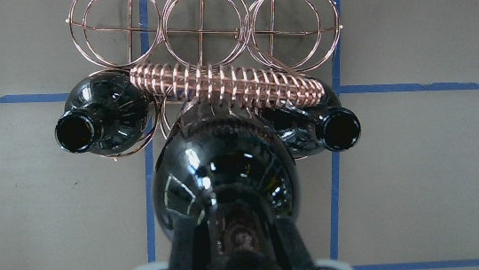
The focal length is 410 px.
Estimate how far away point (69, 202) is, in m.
0.519
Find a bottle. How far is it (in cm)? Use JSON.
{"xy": [104, 120], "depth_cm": 28.0}
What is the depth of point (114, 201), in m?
0.521
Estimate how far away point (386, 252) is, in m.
0.541
